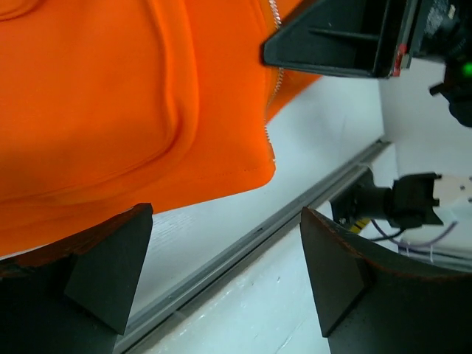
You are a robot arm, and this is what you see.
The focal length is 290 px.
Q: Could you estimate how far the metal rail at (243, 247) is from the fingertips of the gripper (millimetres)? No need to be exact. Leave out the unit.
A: 207
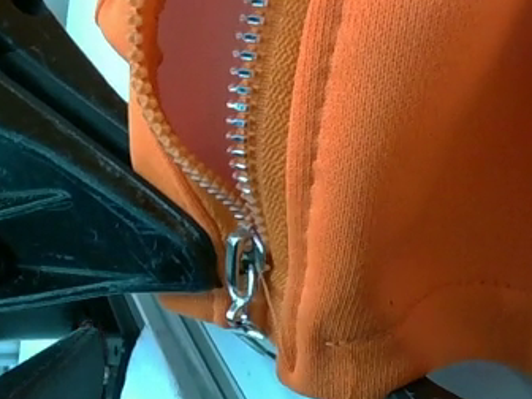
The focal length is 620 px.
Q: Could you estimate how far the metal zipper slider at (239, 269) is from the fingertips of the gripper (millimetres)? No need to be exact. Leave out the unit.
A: 38
